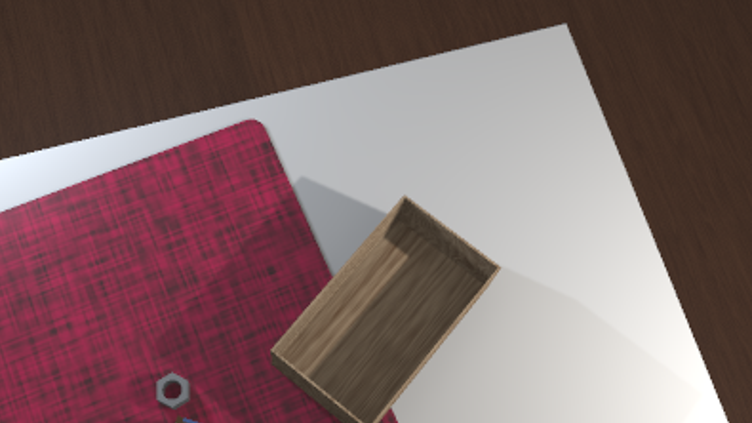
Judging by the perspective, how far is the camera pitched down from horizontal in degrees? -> 68
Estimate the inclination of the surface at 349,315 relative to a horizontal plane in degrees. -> 0
